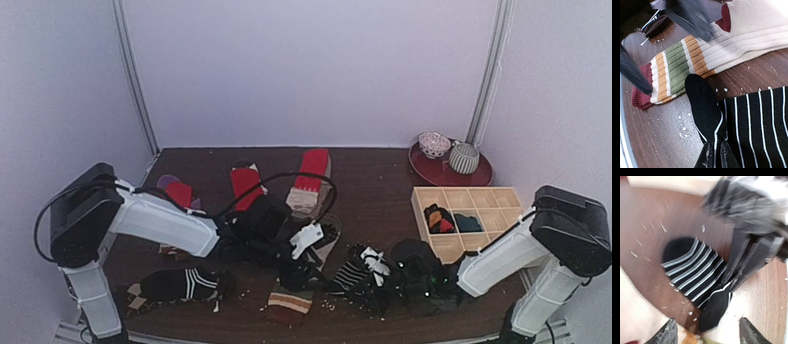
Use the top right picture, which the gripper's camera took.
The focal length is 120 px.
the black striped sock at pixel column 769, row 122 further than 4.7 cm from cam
yes

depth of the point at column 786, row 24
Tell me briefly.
Looks like 11 cm.

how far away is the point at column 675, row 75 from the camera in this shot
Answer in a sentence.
It's 15 cm away.

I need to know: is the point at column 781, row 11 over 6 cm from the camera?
yes

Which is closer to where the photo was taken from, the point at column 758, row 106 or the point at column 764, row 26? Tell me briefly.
Going with the point at column 758, row 106.

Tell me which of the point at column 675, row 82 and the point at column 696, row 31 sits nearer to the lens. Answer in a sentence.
The point at column 696, row 31 is closer.

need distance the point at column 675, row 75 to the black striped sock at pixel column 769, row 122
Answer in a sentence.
My estimate is 12 cm.

